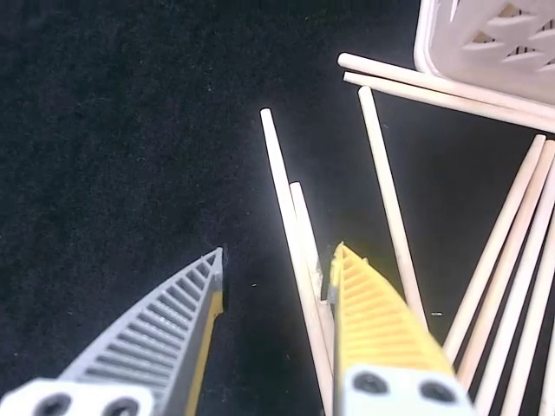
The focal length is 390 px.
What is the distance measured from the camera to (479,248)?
0.555ft

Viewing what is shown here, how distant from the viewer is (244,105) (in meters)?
0.181

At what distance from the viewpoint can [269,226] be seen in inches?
6.59

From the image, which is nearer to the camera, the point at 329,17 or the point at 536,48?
the point at 536,48

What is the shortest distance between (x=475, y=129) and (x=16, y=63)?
213mm

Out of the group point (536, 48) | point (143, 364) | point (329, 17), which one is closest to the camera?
point (143, 364)

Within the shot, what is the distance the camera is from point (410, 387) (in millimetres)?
76

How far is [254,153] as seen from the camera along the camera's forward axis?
0.575 ft

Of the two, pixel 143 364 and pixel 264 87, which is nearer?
pixel 143 364

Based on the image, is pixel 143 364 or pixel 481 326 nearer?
pixel 143 364

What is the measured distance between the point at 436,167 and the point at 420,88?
37mm

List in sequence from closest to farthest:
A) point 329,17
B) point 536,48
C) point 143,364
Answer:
point 143,364 → point 536,48 → point 329,17

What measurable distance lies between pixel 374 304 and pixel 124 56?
0.156 metres

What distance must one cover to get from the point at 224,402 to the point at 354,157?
11.4 centimetres

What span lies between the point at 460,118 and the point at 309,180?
77 mm

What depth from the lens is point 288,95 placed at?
0.183 metres

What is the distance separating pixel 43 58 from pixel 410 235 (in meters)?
0.183

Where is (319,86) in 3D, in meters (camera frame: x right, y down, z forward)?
(0.024, -0.055, 0.185)

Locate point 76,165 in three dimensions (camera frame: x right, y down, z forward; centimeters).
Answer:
(-8.2, -1.6, 17.0)

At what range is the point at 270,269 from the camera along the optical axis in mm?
163

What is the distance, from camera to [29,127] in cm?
17.4

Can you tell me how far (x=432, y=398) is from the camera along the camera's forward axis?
76mm

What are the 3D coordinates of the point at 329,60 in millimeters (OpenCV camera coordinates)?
(30, -68, 188)
